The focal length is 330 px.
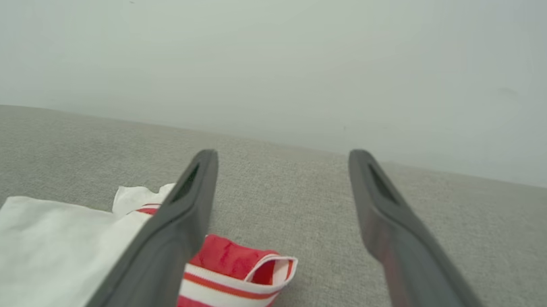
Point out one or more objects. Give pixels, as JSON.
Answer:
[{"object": "garment", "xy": [32, 264]}]

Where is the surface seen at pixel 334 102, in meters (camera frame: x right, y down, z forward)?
(0.105, -0.089, 0.564)

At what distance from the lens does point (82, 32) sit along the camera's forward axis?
0.646 m

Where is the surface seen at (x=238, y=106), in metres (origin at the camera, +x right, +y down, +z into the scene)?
(-0.066, -0.089, 0.619)

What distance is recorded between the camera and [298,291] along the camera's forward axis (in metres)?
0.232

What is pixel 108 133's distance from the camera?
0.452m

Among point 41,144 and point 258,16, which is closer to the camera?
point 41,144

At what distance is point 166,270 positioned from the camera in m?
0.073

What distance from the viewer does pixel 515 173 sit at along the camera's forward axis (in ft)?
1.748

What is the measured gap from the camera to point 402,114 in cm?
54.1

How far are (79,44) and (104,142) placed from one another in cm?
36.2

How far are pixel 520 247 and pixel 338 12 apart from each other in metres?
0.388

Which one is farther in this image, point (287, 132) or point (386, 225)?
point (287, 132)

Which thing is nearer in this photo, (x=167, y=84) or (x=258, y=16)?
(x=258, y=16)

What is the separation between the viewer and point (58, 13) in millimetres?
642

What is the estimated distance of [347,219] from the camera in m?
0.300

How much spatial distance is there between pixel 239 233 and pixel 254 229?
1.3cm

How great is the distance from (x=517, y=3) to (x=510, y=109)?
156mm
